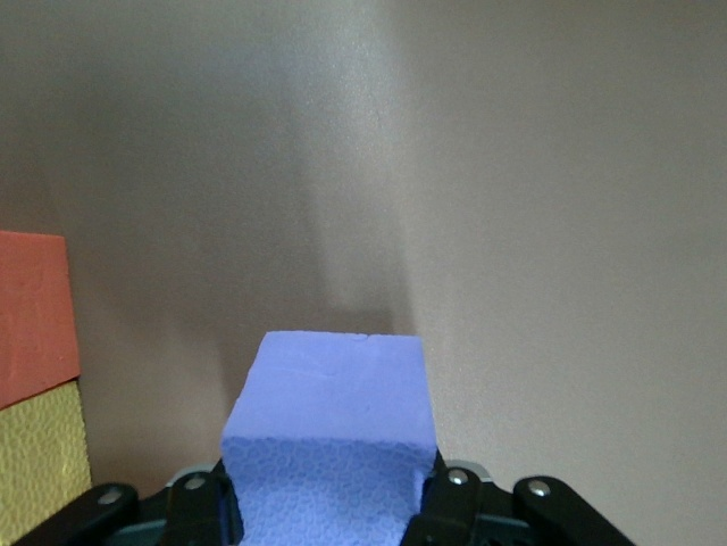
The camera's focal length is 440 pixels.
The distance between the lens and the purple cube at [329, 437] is 111 mm.
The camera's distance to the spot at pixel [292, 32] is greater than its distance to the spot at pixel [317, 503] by 78 mm.
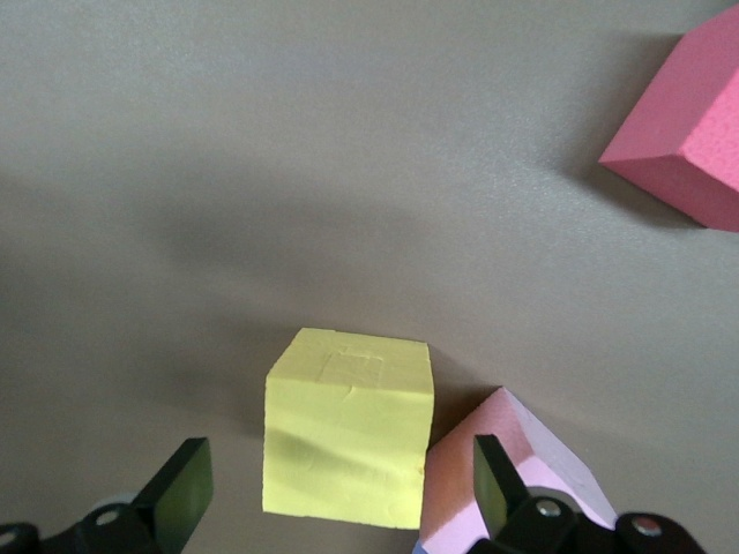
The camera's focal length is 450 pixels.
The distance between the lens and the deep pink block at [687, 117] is 141 mm.
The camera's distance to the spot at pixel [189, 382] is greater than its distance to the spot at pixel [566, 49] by 46 mm.
